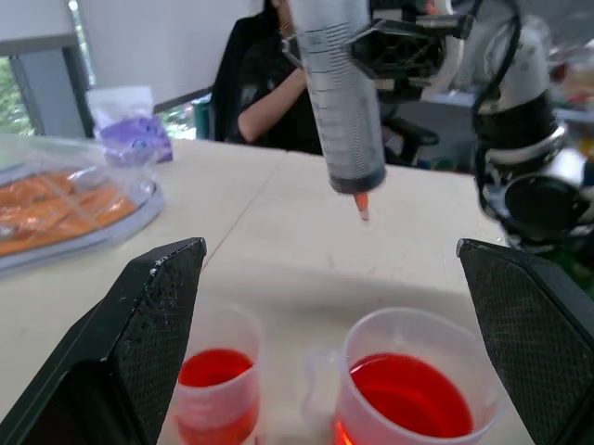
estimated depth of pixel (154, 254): 8 cm
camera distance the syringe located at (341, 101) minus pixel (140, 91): -42 cm
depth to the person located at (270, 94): 99 cm
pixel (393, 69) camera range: 22 cm
